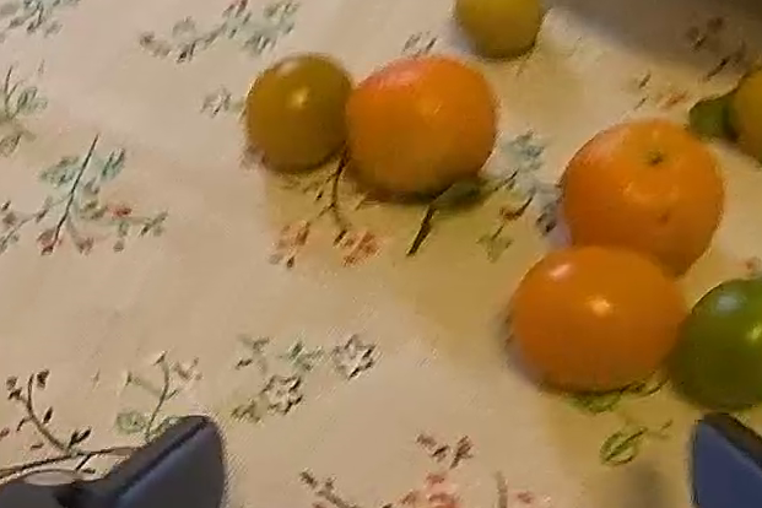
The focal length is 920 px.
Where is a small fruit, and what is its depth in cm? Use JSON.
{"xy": [419, 118], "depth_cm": 21.8}
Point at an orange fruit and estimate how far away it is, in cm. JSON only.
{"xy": [644, 184], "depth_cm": 19.9}
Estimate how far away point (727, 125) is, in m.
0.246
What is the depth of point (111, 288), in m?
0.222
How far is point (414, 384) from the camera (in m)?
0.201
